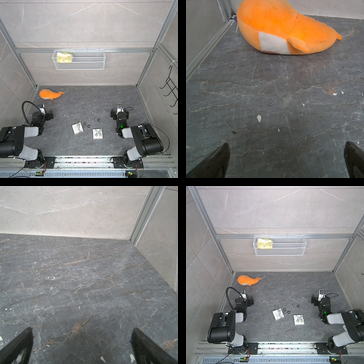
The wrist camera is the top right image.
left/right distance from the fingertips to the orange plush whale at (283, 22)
6 millimeters to the left
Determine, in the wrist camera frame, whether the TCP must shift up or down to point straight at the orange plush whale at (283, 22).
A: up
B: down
A: up
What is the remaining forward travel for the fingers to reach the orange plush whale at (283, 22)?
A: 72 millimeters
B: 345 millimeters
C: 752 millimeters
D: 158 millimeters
D: 158 millimeters
